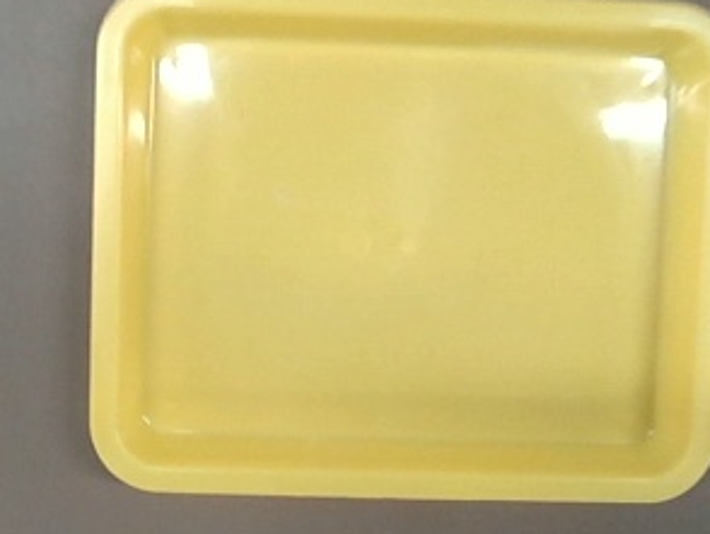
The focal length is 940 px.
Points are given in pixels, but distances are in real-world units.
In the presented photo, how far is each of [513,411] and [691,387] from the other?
97mm

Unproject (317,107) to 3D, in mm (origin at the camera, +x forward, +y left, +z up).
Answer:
(507, 21, 87)

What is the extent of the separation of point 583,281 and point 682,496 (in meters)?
0.14

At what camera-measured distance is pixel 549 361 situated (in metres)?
0.53

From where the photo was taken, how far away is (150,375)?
513mm

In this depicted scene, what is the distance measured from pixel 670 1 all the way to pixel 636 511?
0.937 ft

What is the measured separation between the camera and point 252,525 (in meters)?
0.52

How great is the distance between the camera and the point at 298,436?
522 mm

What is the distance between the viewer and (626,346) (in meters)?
0.53

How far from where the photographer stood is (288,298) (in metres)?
0.52

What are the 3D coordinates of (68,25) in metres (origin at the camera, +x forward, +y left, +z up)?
(0.495, 0.155, 0.131)

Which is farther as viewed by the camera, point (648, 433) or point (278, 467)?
point (648, 433)

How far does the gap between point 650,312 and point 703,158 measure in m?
0.09

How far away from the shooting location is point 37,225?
0.50 m

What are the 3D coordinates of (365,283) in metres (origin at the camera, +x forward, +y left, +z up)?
(0.517, -0.006, -0.009)

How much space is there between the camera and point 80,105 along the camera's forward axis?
49.9cm

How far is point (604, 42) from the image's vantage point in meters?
0.51

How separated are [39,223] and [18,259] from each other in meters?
0.02
